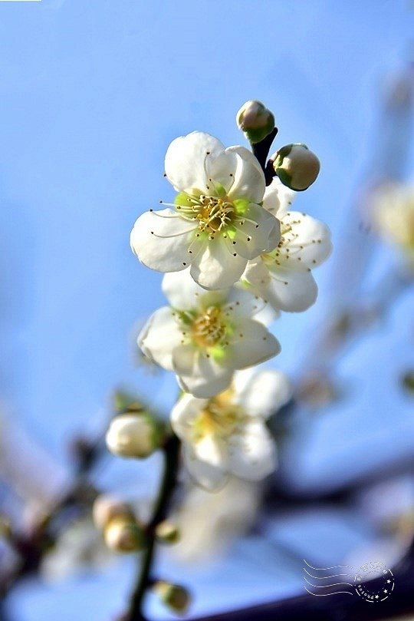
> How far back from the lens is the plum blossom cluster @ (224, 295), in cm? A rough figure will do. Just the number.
18
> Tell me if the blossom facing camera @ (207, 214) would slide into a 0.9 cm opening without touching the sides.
Nope.
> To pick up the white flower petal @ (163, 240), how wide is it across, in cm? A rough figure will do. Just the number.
1
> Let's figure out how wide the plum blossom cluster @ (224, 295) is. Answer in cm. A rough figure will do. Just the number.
3
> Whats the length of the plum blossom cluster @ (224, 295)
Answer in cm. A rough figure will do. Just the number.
6
